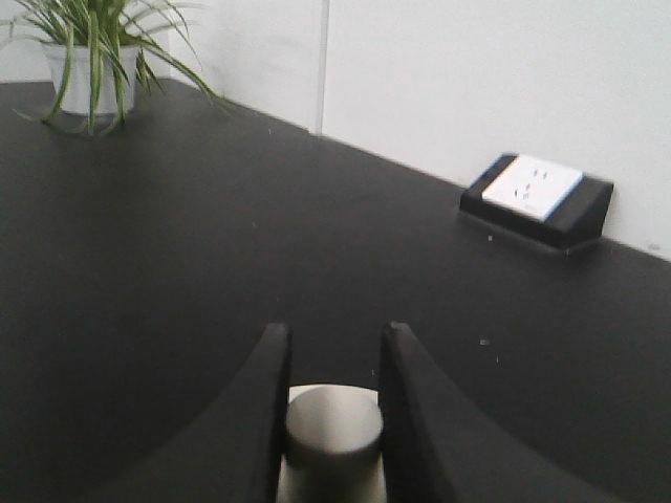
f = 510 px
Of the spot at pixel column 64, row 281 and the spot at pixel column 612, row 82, the spot at pixel column 612, row 82 is higher.
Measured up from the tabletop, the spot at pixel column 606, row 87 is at 16.8 centimeters.
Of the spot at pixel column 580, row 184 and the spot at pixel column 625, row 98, the spot at pixel column 580, row 184 is lower.
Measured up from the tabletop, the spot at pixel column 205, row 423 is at 17.9 centimeters.
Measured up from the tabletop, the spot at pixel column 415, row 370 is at 17.7 centimeters.
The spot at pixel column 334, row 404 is 16.2 centimeters above the tabletop.
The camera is 24.0 centimeters above the tabletop.
